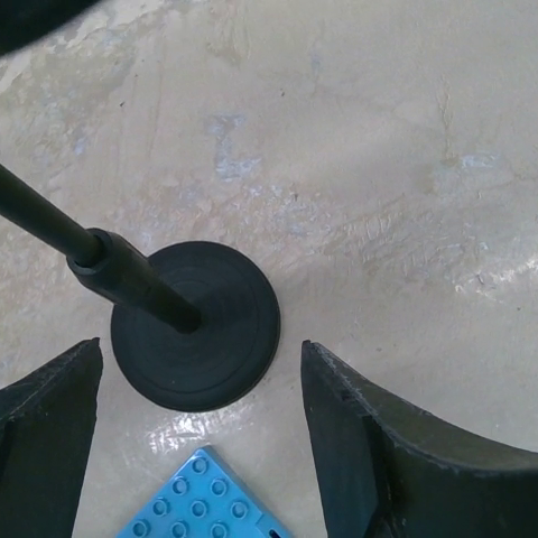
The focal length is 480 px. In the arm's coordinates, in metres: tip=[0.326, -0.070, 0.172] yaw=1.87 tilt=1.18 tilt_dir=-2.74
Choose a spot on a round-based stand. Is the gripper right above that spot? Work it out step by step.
Round-based stand: pixel (193, 370)
Going straight down, the gripper lands at: (266, 393)
Offset right in the picture: about -0.043 m
Offset up in the picture: about 0.013 m
Picture right, in the arm's axes = (cos(yaw), sin(yaw)) = (cos(1.87), sin(1.87)) = (-0.295, 0.956)
Picture up, in the arm's axes = (-sin(yaw), cos(yaw)) = (-0.956, -0.295)
Move = offset right * picture right + offset up * picture up = -0.043 * (-0.295, 0.956) + 0.013 * (-0.956, -0.295) = (0.000, -0.045) m
Target = tip + move = (0.326, -0.070) + (0.000, -0.045) = (0.326, -0.115) m
Length of the move = sqrt(0.000^2 + (-0.045)^2) = 0.045 m
Lined up (within 0.02 m)? 0.045 >= 0.02, so no
